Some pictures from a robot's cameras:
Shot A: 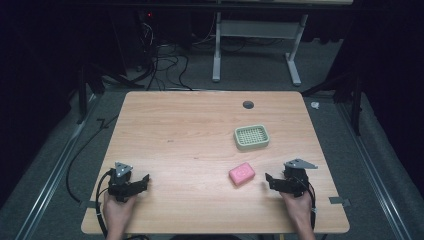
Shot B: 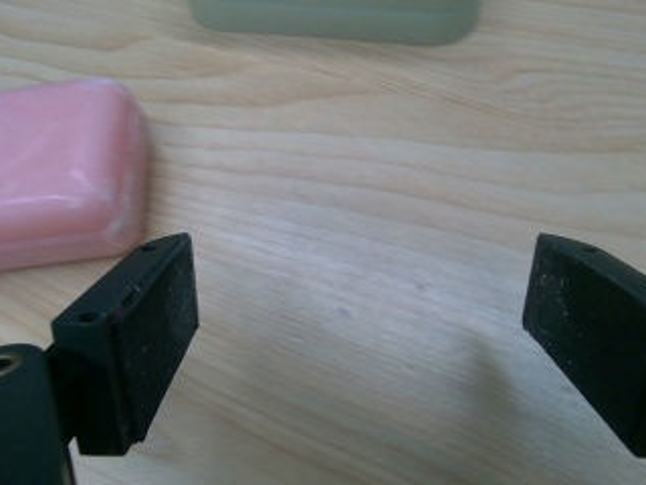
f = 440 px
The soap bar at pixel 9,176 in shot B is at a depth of 0.117 m.
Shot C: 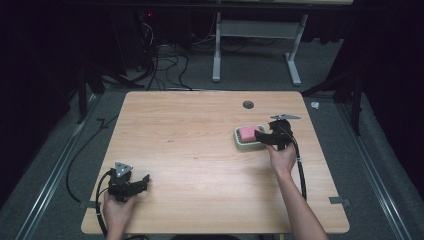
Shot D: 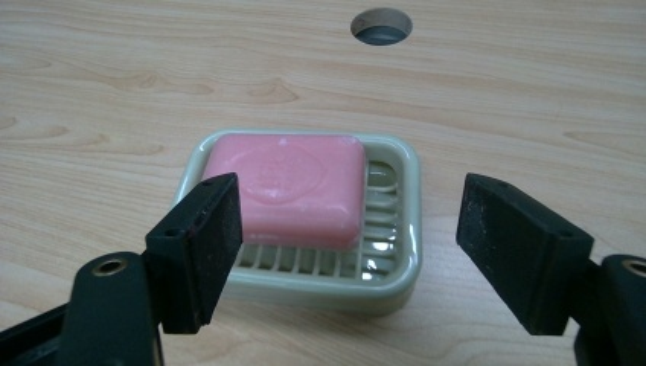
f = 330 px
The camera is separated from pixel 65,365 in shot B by 0.062 m.
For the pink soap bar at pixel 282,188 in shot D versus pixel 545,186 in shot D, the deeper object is pixel 545,186 in shot D.
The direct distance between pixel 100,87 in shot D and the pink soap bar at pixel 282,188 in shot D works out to 0.214 m.
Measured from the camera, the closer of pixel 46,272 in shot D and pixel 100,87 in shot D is pixel 46,272 in shot D.
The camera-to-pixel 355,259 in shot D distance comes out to 0.148 m.
